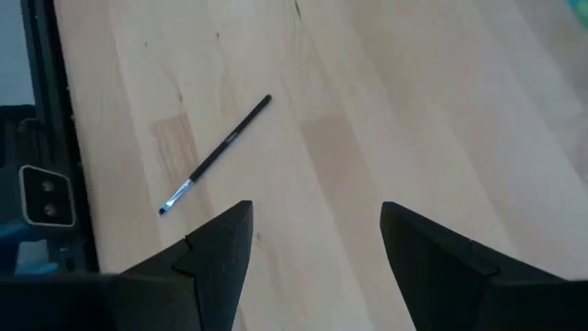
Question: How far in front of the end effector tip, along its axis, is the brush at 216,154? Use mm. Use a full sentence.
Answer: The forward offset of the brush at 216,154 from the gripper's fingertips along the gripper's pointing direction is 152 mm.

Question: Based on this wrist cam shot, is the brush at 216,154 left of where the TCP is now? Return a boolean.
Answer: True

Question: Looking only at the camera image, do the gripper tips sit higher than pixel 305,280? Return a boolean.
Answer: True.

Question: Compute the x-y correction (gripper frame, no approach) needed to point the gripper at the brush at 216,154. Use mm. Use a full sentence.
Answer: The alignment correction needed for the brush at 216,154 in gripper coordinates is 78 mm left and 28 mm down.

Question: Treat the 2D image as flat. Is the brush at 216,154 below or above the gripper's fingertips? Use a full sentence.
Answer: The brush at 216,154 appears above the gripper's fingertips in the 2D image.

